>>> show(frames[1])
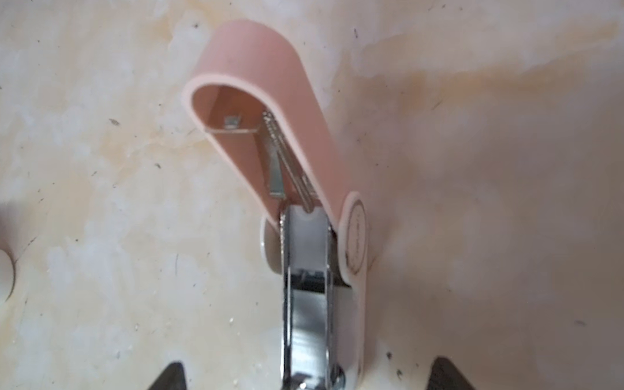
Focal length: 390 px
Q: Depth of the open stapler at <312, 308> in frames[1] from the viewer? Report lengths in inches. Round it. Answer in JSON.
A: {"result_in": 5}
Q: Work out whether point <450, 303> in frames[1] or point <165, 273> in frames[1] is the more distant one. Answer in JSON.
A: {"result": "point <165, 273> in frames[1]"}
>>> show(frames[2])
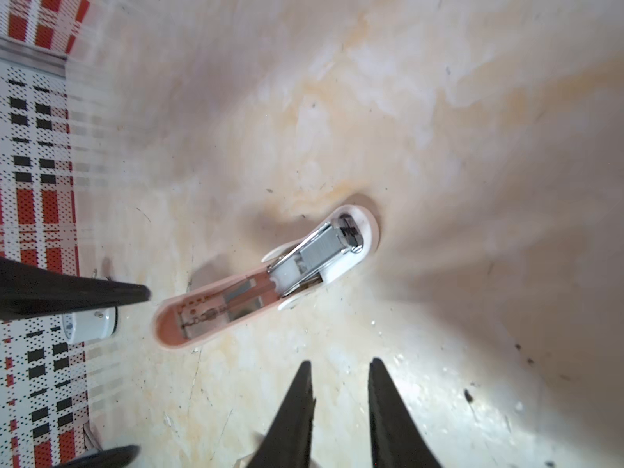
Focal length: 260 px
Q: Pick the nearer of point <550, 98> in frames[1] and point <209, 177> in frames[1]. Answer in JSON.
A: {"result": "point <550, 98> in frames[1]"}
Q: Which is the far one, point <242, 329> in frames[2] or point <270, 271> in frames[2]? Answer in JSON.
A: {"result": "point <242, 329> in frames[2]"}
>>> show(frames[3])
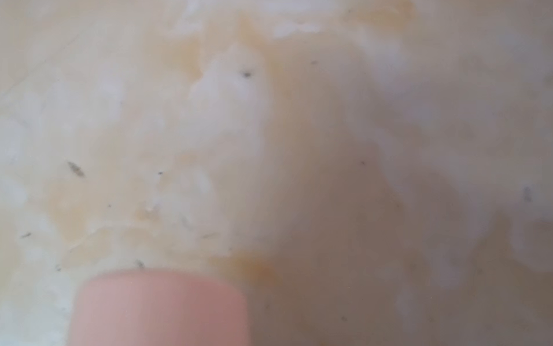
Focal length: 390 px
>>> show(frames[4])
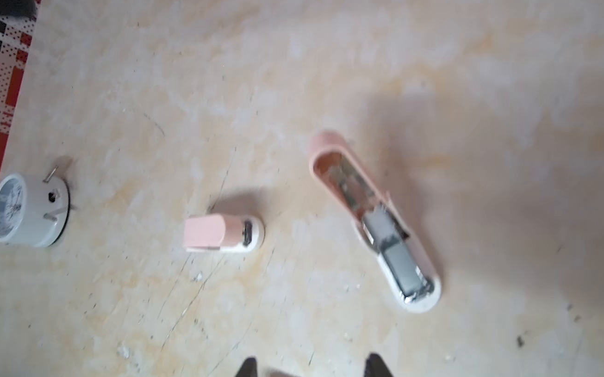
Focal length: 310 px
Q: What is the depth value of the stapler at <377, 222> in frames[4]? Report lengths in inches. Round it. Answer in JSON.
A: {"result_in": 7}
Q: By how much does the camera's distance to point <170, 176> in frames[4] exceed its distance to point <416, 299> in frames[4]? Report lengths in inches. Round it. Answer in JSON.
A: {"result_in": 5}
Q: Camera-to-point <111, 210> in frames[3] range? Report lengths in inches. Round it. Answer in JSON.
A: {"result_in": 4}
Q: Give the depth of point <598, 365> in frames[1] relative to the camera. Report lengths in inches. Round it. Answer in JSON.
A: {"result_in": 4}
